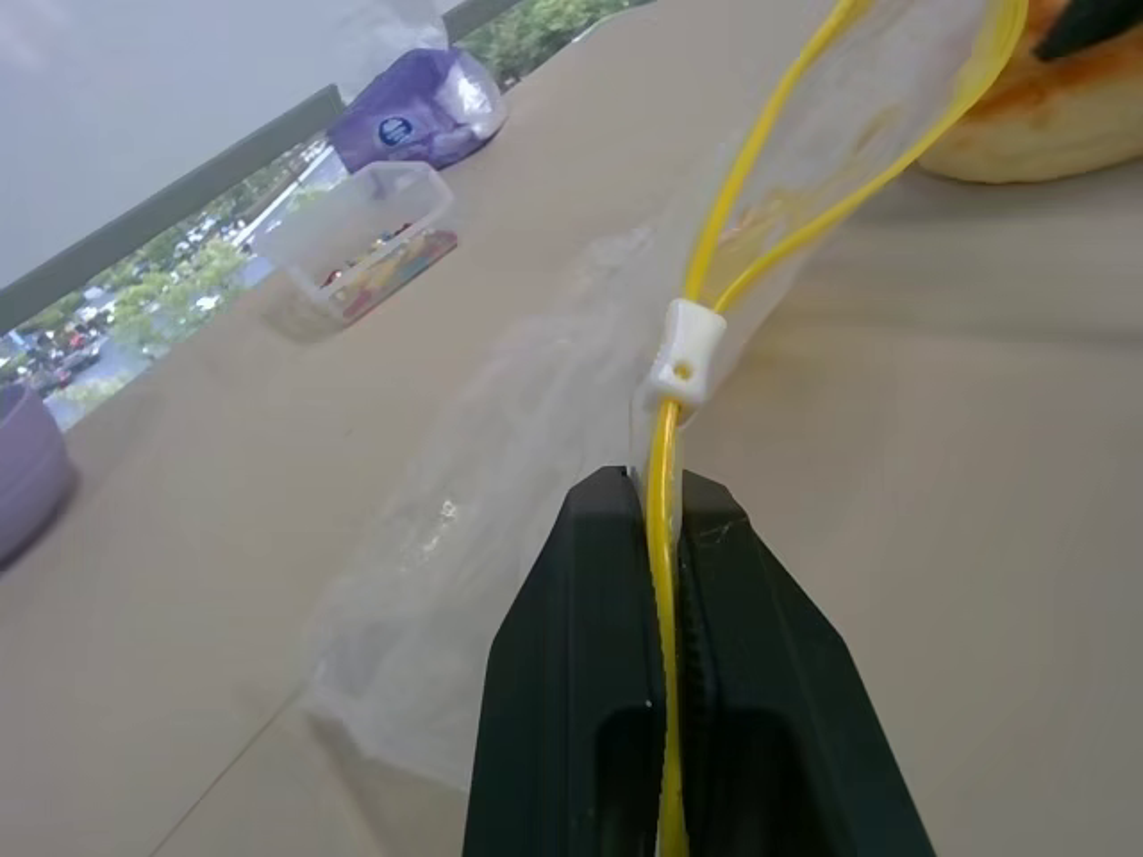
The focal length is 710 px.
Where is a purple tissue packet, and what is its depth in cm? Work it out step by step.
Pixel: (431, 108)
Endpoints: (378, 75), (452, 162)
Size in pixels = sqrt((452 - 378)^2 + (162 - 75)^2) = 114 px
True size: about 6.9 cm
Depth = focal length * true size / size in pixels = 710 * 6.9 / 114 = 43.0 cm
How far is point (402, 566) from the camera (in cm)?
18.0
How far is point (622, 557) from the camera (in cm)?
7.0
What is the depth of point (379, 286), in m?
0.37
